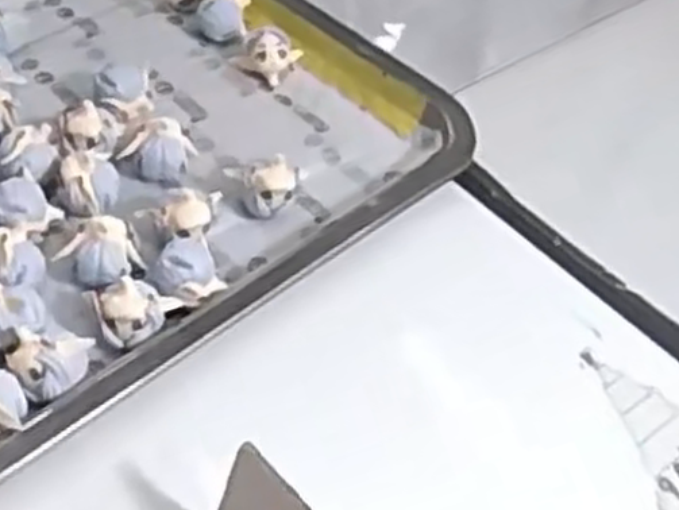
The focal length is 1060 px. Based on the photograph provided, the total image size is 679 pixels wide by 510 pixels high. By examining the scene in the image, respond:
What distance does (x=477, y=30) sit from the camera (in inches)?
22.32

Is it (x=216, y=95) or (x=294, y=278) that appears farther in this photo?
(x=216, y=95)

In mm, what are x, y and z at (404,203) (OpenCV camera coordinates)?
(26, -22, 439)

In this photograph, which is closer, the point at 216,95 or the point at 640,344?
the point at 640,344

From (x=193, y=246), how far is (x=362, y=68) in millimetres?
150

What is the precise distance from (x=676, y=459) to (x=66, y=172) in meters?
0.247

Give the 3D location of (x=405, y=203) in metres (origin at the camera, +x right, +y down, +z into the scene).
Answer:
(0.026, -0.022, 0.438)

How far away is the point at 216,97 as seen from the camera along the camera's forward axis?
48.5 centimetres

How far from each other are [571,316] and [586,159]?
11.7 centimetres

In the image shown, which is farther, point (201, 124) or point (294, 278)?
point (201, 124)

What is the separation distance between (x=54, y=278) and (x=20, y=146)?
0.197 ft

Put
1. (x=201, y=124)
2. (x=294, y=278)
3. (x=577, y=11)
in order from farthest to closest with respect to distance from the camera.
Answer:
(x=577, y=11), (x=201, y=124), (x=294, y=278)

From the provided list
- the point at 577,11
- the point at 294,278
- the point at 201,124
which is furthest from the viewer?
the point at 577,11

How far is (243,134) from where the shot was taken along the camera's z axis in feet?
1.547

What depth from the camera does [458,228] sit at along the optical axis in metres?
0.438

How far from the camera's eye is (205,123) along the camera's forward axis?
47.3 cm

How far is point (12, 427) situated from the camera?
0.343 metres

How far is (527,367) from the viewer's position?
1.340 ft

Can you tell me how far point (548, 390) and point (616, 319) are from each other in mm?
50

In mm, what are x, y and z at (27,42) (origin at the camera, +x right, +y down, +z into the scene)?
(-151, -103, 496)

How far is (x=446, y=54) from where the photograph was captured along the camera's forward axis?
0.548 m

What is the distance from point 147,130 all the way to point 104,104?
30 millimetres

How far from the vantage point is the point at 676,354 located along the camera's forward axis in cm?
43.0
